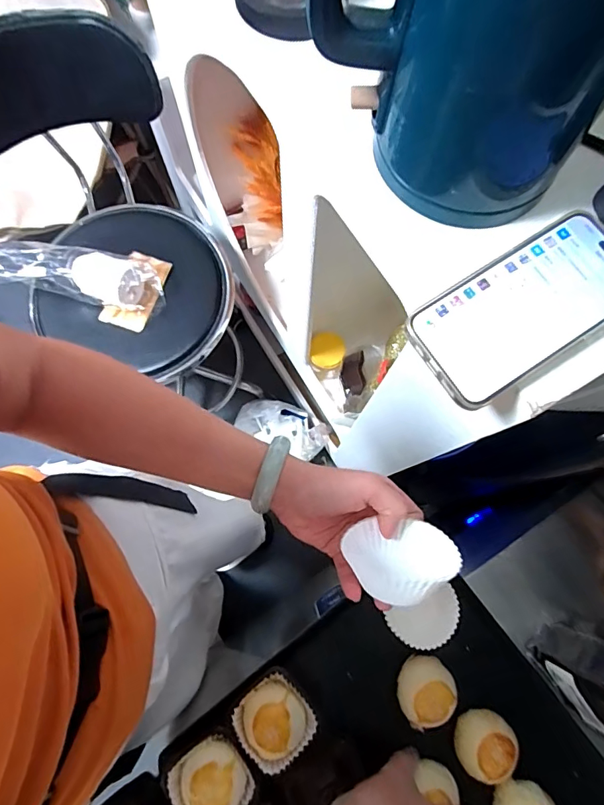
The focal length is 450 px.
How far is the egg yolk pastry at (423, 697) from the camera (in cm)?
44.1
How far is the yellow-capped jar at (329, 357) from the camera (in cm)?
93.8
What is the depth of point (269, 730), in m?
0.406
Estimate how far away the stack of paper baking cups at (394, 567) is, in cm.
30.6
